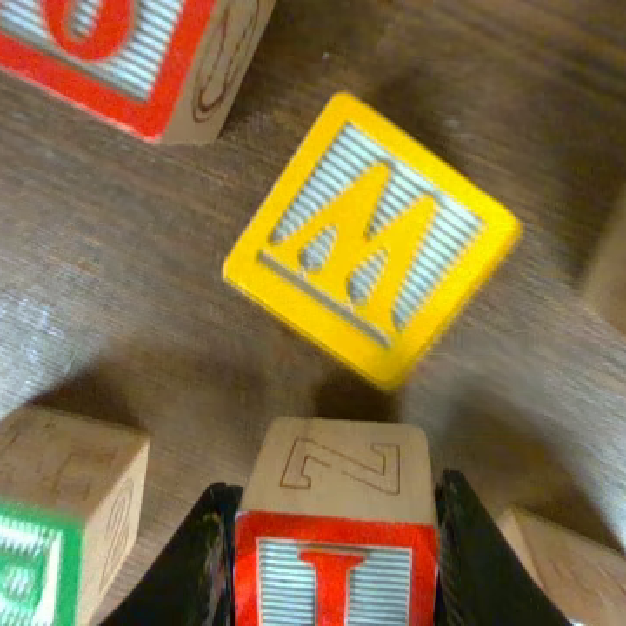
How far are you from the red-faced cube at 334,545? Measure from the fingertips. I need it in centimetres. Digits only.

2.0

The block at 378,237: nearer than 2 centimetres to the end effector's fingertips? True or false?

False.

